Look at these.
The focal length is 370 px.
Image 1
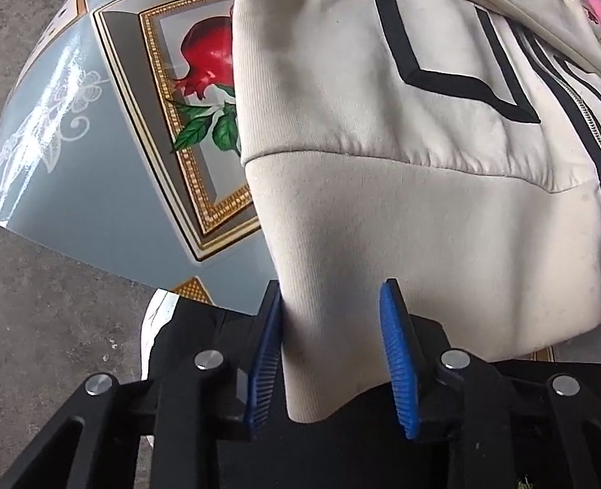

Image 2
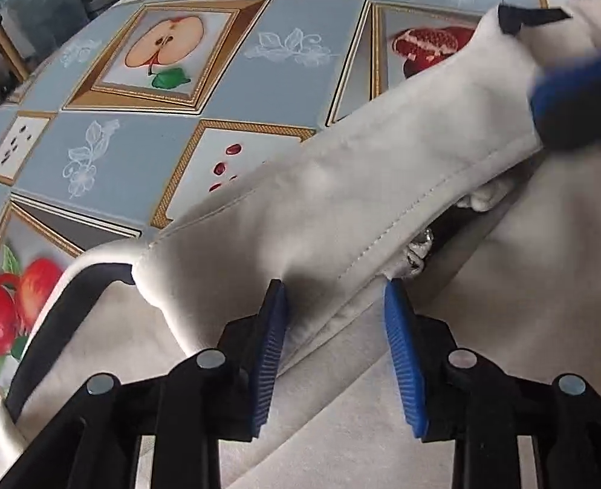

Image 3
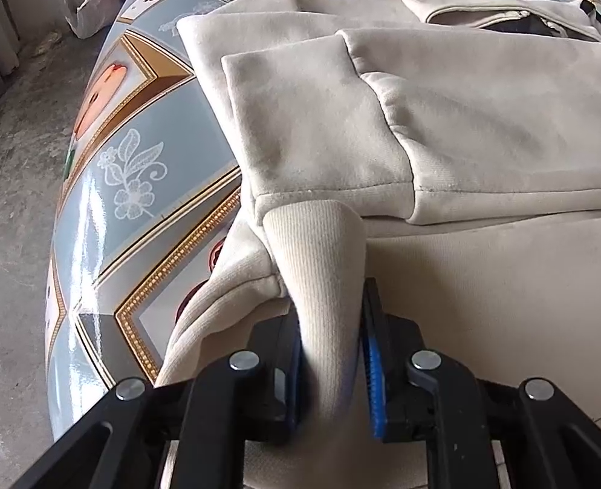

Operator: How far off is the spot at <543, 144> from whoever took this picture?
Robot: 172 millimetres
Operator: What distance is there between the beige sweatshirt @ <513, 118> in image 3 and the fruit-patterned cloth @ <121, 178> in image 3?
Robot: 220 millimetres
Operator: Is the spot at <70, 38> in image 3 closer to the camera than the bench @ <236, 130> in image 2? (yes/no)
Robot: No
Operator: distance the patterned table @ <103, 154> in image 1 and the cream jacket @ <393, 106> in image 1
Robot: 123 millimetres
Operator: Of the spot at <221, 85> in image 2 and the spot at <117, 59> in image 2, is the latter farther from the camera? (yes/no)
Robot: Yes
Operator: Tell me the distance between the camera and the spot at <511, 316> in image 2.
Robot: 113 millimetres
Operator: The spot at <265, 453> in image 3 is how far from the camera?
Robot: 90 millimetres
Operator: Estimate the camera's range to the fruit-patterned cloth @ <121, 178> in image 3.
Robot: 172 millimetres
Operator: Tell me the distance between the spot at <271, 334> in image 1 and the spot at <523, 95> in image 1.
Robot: 235 millimetres
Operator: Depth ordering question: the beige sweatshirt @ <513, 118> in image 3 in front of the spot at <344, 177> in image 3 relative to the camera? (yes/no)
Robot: No
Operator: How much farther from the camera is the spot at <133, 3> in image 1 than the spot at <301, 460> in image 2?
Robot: 36 millimetres
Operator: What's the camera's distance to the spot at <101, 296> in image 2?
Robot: 149 millimetres
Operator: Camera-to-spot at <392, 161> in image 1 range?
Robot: 140 millimetres
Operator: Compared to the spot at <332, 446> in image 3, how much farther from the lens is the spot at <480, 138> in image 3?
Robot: 73 millimetres
